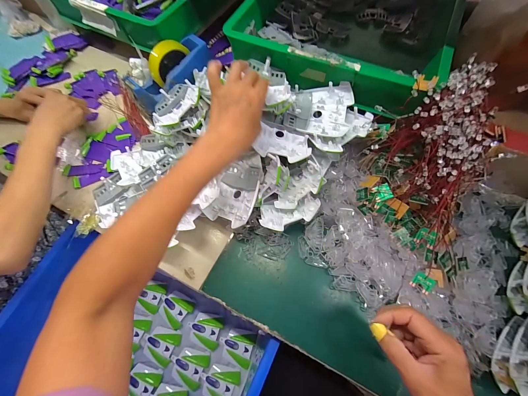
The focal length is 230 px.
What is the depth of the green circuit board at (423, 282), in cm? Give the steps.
Endpoints: (413, 276), (433, 289)
Real size ≈ 3.3 cm
Apparent size = √((433 − 413)² + (289 − 276)²) = 24 px
Distance from the camera = focal length × real size / apparent size = 230 × 3.3 / 24 = 31.6 cm
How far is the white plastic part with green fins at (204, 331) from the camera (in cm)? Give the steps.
Endpoints: (214, 314), (203, 348)
Real size ≈ 10.6 cm
Apparent size = √((214 − 203)² + (348 − 314)²) = 36 px
Distance from the camera = focal length × real size / apparent size = 230 × 10.6 / 36 = 67.7 cm
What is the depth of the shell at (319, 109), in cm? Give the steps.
Endpoints: (284, 113), (346, 113)
Real size ≈ 10.5 cm
Apparent size = 346 − 284 = 62 px
Distance from the camera = focal length × real size / apparent size = 230 × 10.5 / 62 = 39.0 cm
